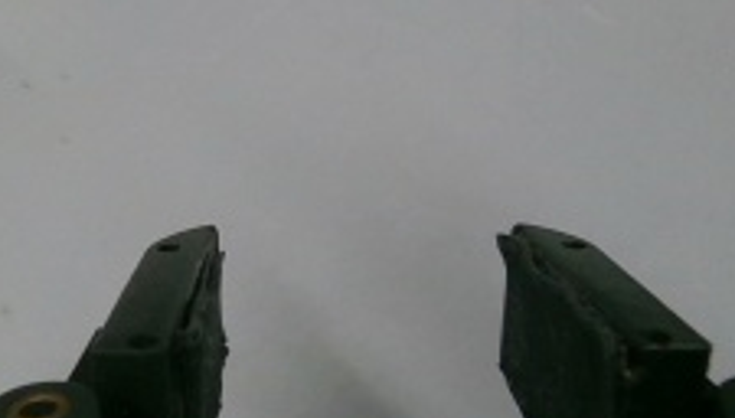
- the spot at pixel (328, 220) camera range: 6.2 inches
- Distance (the spot at pixel (292, 73), the spot at pixel (24, 109)): 2.6 inches
- depth to the spot at pixel (573, 8): 7.8 inches
- point-to-point distance the spot at pixel (658, 76)–the spot at pixel (328, 220): 3.7 inches
